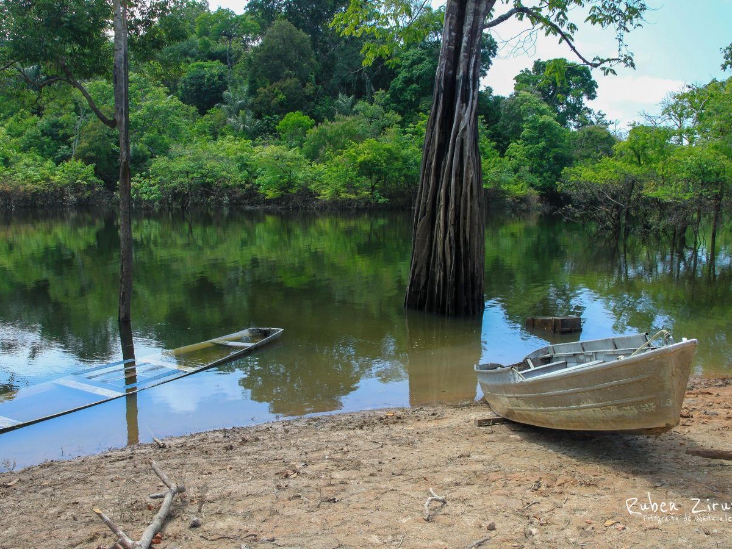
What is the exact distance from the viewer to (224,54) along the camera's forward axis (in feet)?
243

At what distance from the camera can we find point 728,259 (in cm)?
2485

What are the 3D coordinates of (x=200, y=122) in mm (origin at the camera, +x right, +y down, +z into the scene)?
(-16757, -15413, 61357)

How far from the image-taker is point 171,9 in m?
14.6

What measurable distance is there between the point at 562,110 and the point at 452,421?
65.0m

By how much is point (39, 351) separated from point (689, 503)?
11714mm

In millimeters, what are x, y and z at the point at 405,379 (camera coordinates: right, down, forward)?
(708, 1848, 10563)

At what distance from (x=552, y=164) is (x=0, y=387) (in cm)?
5083

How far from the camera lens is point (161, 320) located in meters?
14.7

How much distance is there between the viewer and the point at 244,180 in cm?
5263

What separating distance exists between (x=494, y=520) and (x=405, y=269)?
56.1 ft

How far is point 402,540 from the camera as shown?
447 centimetres

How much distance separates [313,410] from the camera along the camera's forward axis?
9055mm

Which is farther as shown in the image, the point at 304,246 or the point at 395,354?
the point at 304,246

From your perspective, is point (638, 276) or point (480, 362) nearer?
point (480, 362)

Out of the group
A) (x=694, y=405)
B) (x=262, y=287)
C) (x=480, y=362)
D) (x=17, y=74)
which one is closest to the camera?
(x=694, y=405)

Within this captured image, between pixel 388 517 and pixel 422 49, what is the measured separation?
58788 mm

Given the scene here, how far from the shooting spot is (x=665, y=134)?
1071 inches

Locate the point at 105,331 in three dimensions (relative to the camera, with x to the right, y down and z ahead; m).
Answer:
(-5.84, 1.28, 13.58)

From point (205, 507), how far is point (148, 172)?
51.9 metres

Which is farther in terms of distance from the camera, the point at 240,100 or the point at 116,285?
the point at 240,100

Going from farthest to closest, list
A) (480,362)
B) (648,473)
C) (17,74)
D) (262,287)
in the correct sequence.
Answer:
(262,287), (17,74), (480,362), (648,473)

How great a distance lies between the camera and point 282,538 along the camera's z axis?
4561mm
